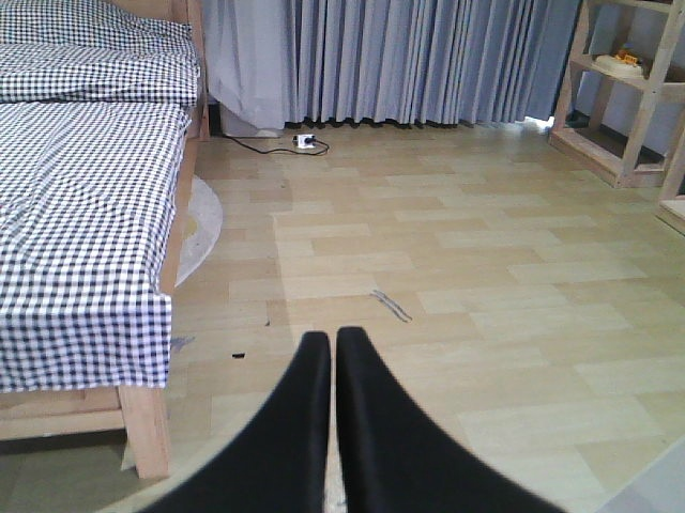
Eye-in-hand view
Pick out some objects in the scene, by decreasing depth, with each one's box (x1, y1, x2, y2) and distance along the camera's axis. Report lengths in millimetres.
- white power adapter: [293, 134, 316, 149], 2889 mm
- gray curtain: [204, 0, 578, 128], 2798 mm
- wooden shelf: [550, 0, 685, 187], 2575 mm
- checkered bedspread: [0, 44, 199, 106], 1731 mm
- checkered bedspread: [0, 103, 188, 392], 1181 mm
- wooden bed: [0, 0, 209, 479], 1010 mm

